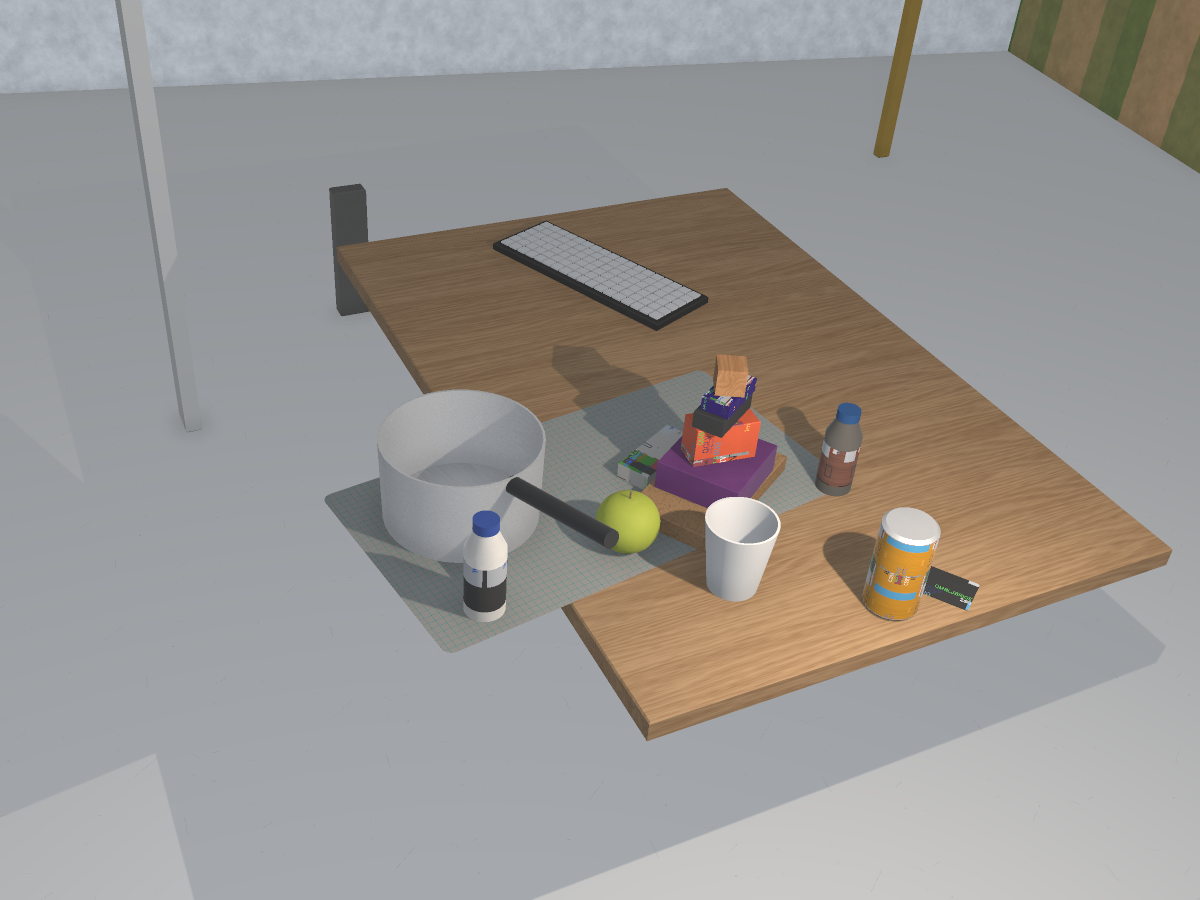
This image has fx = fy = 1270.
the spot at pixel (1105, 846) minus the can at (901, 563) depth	2.4 ft
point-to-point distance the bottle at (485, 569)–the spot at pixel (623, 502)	0.7 ft
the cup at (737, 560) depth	4.7 ft
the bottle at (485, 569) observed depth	4.5 ft
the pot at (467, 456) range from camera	5.4 ft
